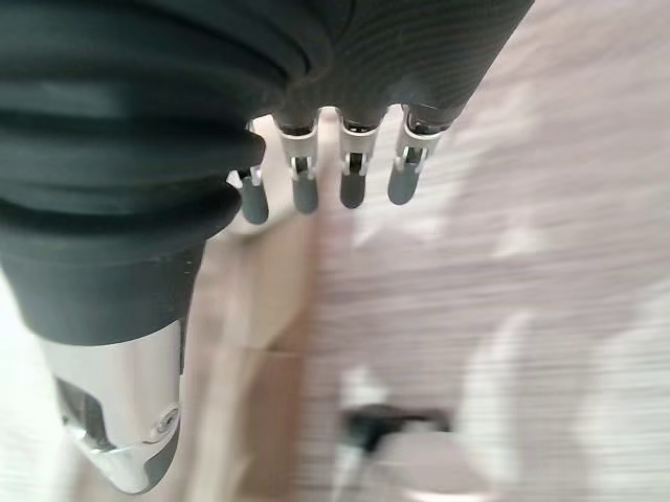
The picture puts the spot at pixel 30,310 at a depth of 6.6 centimeters.
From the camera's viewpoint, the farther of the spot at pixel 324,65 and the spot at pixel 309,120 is the spot at pixel 309,120.
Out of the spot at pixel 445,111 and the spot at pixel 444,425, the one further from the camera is the spot at pixel 444,425.
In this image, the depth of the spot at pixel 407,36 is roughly 6.8 centimeters.
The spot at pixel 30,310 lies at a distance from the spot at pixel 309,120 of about 9.7 centimeters.
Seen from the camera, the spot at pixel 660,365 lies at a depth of 25.7 centimeters.
